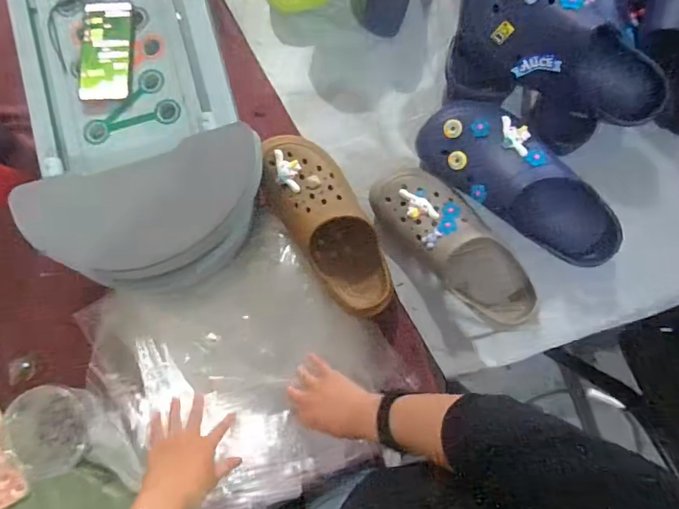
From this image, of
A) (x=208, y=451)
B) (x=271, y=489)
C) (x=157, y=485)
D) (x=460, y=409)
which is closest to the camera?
(x=460, y=409)

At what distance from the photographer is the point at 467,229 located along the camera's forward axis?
1.985 feet

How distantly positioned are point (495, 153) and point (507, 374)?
77.2cm

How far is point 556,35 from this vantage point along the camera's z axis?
55.4cm

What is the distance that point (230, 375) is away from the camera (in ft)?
2.115

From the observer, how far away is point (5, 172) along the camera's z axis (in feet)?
2.163

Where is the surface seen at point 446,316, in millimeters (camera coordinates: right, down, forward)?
(158, 90, 670)

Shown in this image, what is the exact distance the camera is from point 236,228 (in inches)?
25.25

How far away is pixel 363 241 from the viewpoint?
653 millimetres

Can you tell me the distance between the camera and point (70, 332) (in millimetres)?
661

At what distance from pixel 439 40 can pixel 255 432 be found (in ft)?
2.143

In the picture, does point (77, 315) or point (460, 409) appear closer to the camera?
point (460, 409)

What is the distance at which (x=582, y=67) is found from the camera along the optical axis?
2.005ft

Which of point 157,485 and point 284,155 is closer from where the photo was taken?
point 157,485

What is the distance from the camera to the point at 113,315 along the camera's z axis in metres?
0.663

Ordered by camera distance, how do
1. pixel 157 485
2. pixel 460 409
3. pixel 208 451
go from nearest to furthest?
pixel 460 409
pixel 157 485
pixel 208 451

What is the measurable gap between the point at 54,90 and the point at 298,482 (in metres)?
0.652

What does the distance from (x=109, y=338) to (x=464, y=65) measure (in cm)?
62.6

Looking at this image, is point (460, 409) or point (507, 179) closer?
point (460, 409)

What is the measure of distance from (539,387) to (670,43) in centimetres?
80.3

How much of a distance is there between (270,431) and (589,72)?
2.121ft

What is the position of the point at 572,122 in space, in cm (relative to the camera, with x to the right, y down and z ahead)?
(33.2, -18.7, 65.0)

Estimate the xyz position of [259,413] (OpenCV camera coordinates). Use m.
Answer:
(-0.111, 0.222, 0.636)
